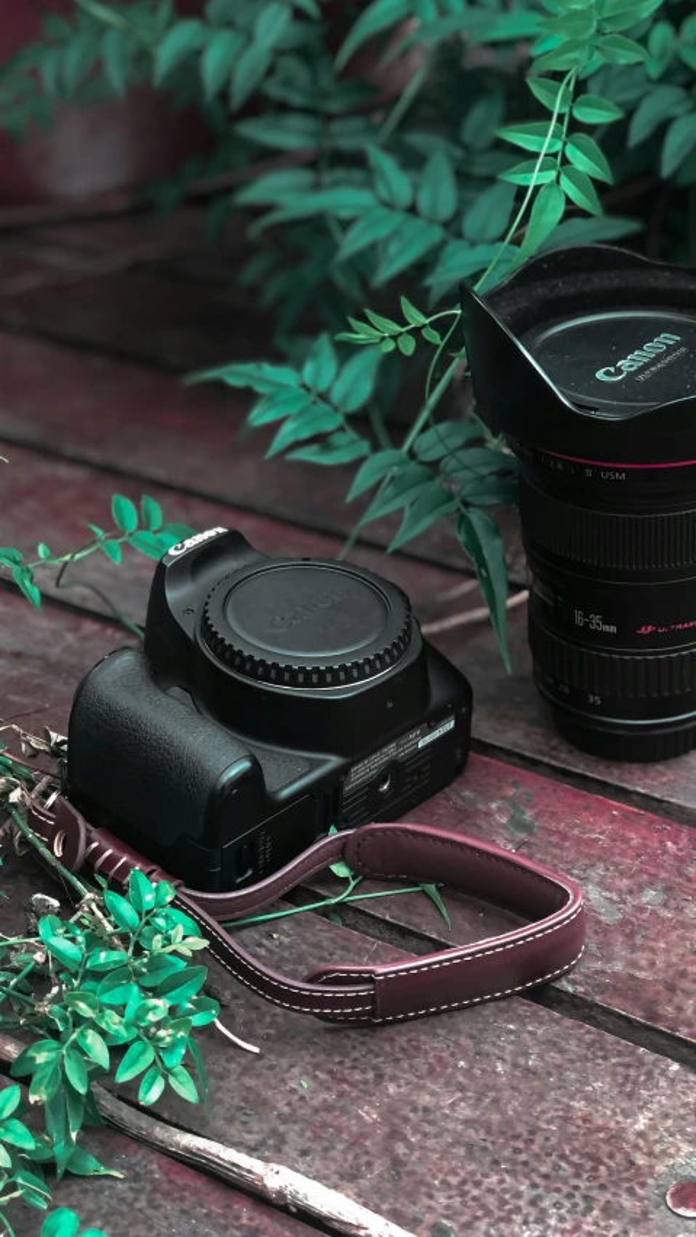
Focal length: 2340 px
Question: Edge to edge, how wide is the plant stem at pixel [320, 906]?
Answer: 0.1in.

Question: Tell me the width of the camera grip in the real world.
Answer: 1.7in.

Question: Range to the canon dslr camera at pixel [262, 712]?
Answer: 28.4in.

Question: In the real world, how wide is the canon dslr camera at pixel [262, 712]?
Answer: 4.8in.

